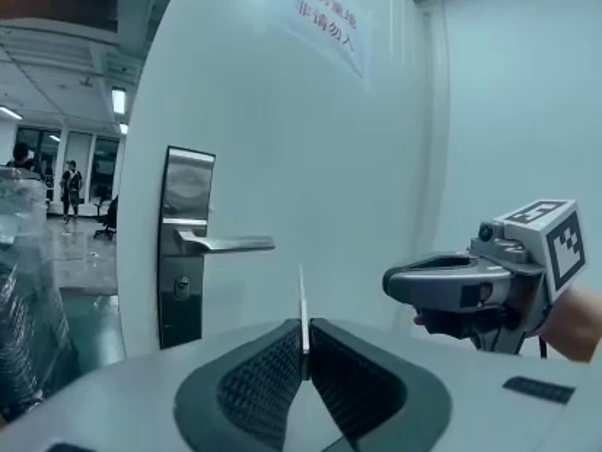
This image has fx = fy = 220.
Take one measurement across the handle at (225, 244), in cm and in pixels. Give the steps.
Real span ≈ 13.2 cm
Edges: (177, 240), (269, 249)
Apparent span = √((269 − 177)² + (249 − 240)²) = 92 px
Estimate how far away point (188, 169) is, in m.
0.30
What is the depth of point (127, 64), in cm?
184.6
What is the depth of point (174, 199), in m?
0.29
